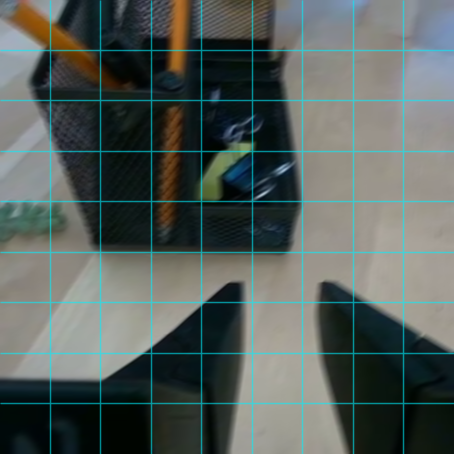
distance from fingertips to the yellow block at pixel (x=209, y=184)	12.2 cm.
